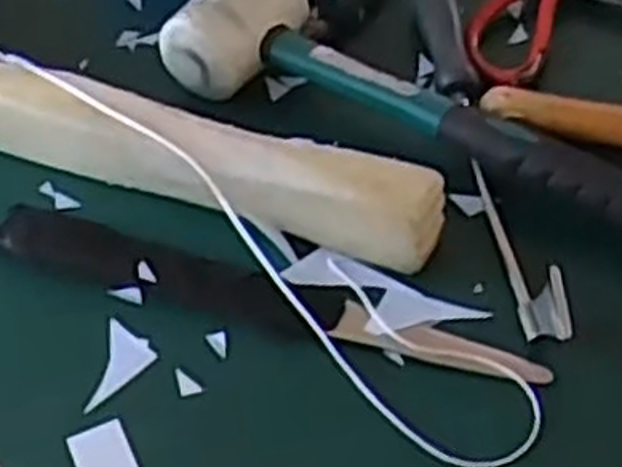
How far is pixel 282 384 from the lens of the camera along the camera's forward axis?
41.6cm

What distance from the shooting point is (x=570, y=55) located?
22.88 inches

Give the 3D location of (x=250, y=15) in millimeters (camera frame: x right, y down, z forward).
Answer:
(-29, -105, 520)

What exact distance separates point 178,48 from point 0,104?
0.086 meters

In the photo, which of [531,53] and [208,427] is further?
[531,53]

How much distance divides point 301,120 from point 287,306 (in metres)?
0.163

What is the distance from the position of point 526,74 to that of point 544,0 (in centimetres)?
5.3

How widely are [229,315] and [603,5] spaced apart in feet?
0.898

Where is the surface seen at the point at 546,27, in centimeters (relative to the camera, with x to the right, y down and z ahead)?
(11.9, -10.4, 53.9)

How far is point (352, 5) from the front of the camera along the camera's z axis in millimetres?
571

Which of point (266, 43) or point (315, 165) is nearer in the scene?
point (315, 165)

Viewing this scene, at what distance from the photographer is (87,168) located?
1.617 ft

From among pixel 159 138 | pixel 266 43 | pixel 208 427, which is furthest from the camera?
pixel 266 43

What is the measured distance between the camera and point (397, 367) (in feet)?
1.381

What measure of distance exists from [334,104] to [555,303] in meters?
0.197

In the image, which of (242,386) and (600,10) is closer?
(242,386)

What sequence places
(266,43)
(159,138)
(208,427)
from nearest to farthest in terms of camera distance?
(208,427)
(159,138)
(266,43)

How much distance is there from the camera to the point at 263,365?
42.3 centimetres

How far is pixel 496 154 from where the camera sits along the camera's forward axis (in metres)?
0.464

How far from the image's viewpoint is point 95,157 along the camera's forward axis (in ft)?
1.600

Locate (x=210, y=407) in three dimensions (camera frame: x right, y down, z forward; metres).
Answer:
(-0.039, 0.067, 0.416)

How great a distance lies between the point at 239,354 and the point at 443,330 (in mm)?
83

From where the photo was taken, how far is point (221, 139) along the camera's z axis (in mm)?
464
